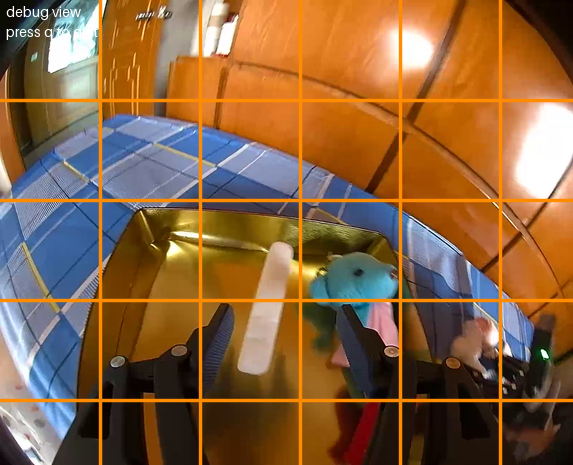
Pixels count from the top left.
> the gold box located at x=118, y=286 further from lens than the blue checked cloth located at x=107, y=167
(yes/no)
no
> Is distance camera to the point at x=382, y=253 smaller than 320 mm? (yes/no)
yes
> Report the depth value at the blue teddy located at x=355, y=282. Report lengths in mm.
I'd estimate 180 mm.
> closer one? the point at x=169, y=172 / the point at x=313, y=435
I'd say the point at x=313, y=435.
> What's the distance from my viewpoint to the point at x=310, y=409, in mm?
Roughly 153 mm.
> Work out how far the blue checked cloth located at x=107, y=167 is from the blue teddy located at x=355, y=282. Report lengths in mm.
They're about 428 mm apart.
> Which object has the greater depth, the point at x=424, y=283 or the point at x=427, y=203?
I think the point at x=427, y=203.
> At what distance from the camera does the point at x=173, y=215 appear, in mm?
I'd say 201 mm.
